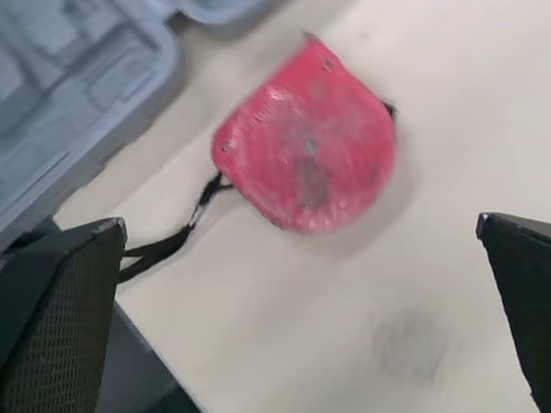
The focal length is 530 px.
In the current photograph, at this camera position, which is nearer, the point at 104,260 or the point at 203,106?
the point at 104,260

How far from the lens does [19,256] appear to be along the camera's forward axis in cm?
7.4

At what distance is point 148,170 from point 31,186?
1.66 inches

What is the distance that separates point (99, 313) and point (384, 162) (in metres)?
0.119

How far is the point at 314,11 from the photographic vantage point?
0.205 metres

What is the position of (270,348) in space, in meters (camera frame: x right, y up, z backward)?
(-0.002, -0.051, -0.192)

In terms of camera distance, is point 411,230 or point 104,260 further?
point 411,230

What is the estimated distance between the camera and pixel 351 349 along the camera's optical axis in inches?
7.48

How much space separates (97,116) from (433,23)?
13.2cm

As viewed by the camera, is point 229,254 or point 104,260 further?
point 229,254

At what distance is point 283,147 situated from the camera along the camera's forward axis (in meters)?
0.185

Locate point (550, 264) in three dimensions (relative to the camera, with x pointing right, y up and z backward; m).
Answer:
(0.041, -0.009, -0.080)

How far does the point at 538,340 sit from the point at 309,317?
11.3cm

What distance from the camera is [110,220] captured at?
10.1cm

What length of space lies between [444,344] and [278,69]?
0.366 feet

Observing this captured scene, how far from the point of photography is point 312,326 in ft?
0.631

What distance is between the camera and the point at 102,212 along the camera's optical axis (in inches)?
7.91

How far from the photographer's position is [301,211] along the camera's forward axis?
182mm

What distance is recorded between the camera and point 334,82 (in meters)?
0.186

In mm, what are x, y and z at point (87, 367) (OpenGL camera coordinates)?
(-28, -24, -80)

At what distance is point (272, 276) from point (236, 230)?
2.2 cm
